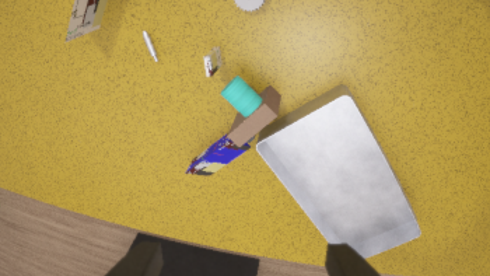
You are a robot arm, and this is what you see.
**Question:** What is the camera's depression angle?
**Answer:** approximately 59°

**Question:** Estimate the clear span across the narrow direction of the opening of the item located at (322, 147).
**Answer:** approximately 152 mm

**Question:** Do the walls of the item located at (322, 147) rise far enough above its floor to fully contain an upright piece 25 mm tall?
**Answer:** yes

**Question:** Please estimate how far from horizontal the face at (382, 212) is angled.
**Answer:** approximately 0°

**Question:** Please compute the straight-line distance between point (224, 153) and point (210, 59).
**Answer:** approximately 161 mm

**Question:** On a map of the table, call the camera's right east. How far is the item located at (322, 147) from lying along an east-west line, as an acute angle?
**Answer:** approximately 53°

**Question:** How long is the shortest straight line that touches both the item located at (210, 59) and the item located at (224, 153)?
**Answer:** approximately 106 mm

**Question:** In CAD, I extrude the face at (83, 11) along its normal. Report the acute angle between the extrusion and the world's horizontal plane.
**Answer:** approximately 0°

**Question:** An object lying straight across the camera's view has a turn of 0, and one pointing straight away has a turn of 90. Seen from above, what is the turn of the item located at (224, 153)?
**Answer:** approximately 42°

